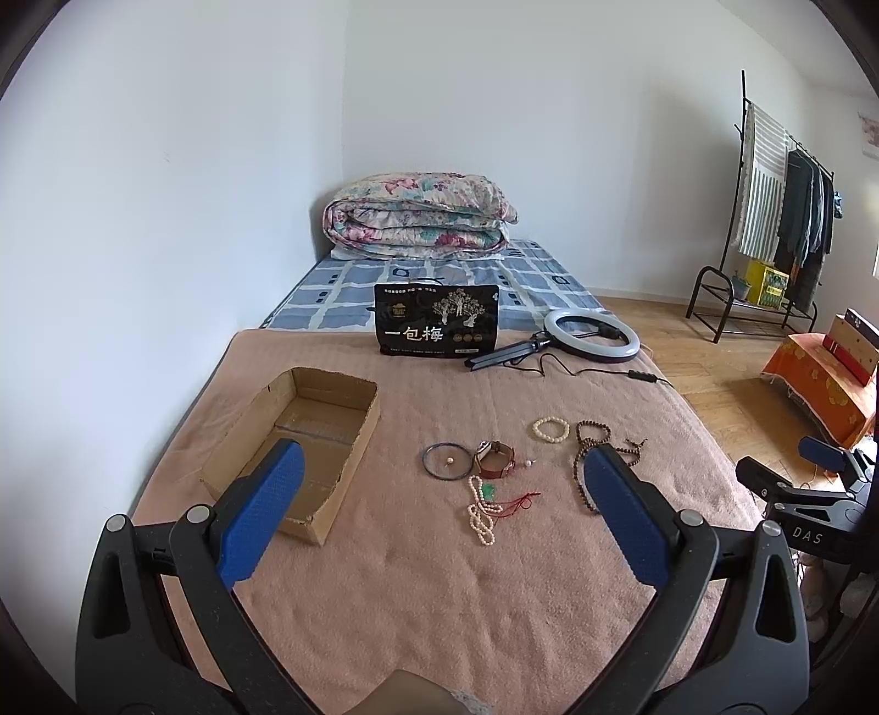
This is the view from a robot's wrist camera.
The black bag at x=419, y=319 stays put; if you carried the clothes rack at x=718, y=329 there, would you move it right or left across the image?
Left.
Assess: is the black bag at x=419, y=319 too wide for a finger spread of 0.2m?
No.
When the cardboard box at x=324, y=411 is the comparison point, does the clothes rack at x=718, y=329 sit farther from the camera or closer to it?
Farther.
In relation to the clothes rack at x=718, y=329, is the cardboard box at x=324, y=411 right or left in the image?
Left.
Judging by depth from the camera, is the clothes rack at x=718, y=329 farther or closer than the black bag at x=419, y=319?
Farther.
